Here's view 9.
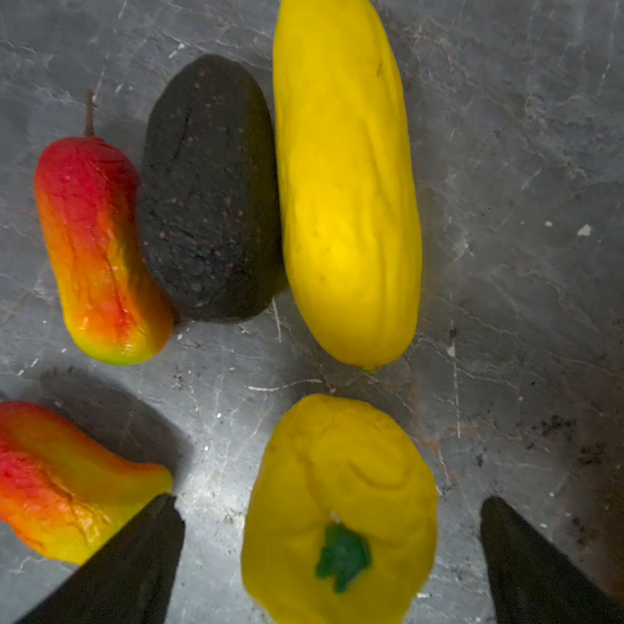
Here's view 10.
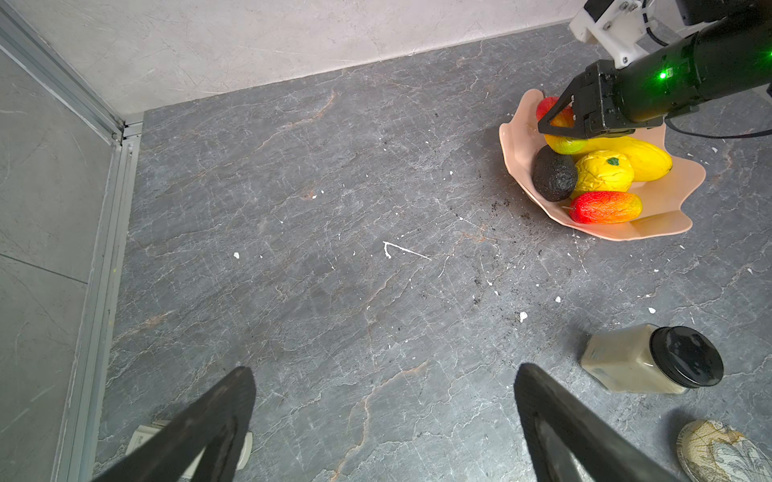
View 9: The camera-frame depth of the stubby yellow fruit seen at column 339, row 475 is 10 centimetres.
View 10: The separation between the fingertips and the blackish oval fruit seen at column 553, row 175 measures 37 centimetres.
